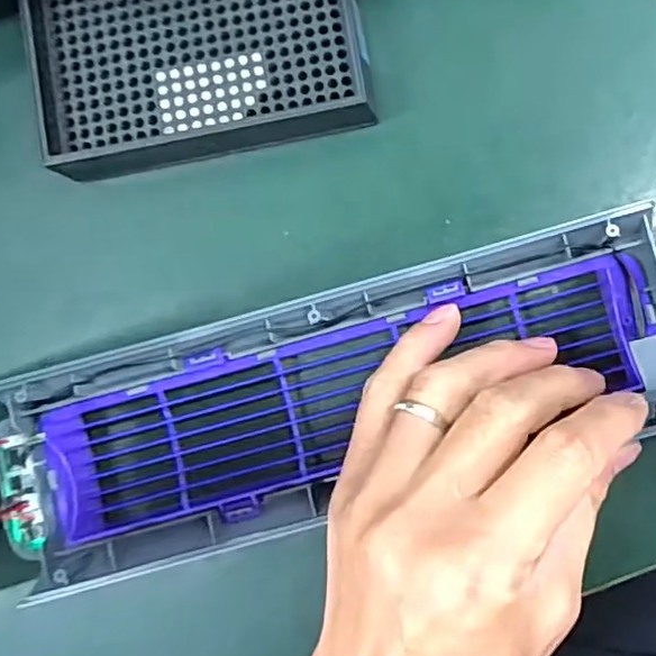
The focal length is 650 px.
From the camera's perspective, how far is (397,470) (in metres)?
0.209

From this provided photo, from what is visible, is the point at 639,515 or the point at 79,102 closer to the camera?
the point at 639,515

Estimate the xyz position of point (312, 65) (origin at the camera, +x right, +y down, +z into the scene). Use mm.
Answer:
(-4, -110, 273)

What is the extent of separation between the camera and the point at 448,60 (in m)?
0.274

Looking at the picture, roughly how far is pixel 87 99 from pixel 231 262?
0.089 m

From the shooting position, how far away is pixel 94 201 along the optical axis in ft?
1.070

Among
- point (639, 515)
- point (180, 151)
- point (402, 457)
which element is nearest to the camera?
point (402, 457)

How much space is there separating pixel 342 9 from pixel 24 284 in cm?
18.7

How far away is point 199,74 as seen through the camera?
28.8cm

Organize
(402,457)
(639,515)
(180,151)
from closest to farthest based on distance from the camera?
(402,457), (639,515), (180,151)

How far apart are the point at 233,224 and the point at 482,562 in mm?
196

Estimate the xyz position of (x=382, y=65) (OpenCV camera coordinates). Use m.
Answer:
(0.025, -0.115, 0.278)

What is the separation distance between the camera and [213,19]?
0.287 meters

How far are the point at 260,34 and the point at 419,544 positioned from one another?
216 mm

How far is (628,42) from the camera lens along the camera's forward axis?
0.824ft

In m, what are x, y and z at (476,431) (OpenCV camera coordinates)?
(0.046, 0.032, 0.194)

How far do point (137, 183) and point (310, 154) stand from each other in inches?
3.28

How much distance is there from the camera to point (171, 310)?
31.6 centimetres

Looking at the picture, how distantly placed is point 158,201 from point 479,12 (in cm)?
16.9

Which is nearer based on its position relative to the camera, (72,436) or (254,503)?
(254,503)

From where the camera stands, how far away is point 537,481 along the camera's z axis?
0.591 ft

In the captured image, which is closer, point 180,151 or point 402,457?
point 402,457

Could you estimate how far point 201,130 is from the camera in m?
0.288
